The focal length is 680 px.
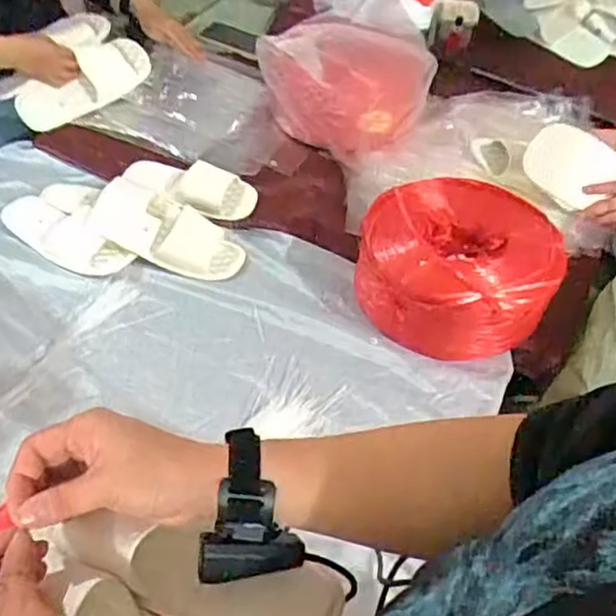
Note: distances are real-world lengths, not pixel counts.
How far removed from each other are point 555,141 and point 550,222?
0.126 meters

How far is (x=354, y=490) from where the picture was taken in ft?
1.425

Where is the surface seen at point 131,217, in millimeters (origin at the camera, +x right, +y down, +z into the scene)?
(-290, -149, 1117)

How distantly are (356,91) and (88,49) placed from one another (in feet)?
1.892

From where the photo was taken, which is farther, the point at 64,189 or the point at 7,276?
the point at 64,189

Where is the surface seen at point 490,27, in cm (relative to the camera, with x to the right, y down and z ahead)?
(43.8, -67.4, 161.9)

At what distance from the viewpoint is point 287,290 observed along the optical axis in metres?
1.044

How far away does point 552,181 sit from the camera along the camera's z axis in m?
1.076

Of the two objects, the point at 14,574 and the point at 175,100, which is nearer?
the point at 14,574

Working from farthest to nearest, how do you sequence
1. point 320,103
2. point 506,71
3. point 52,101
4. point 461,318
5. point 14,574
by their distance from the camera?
point 506,71
point 52,101
point 320,103
point 461,318
point 14,574

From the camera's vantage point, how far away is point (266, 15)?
180.2 cm

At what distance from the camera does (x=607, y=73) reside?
1.549 meters

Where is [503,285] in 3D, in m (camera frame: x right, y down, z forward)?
(0.261, -0.030, 0.902)

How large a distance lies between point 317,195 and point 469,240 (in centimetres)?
32.1

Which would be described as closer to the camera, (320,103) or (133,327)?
(133,327)

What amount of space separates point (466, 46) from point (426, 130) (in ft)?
1.423

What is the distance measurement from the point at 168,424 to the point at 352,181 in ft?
1.856

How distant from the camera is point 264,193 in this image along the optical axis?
1205 mm

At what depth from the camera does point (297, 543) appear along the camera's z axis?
18.13 inches

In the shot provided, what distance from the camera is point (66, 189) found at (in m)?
1.176

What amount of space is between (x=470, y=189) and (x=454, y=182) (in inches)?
1.14

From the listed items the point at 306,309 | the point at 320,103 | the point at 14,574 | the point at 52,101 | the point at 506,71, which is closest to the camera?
the point at 14,574

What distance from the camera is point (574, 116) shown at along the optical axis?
1.339m
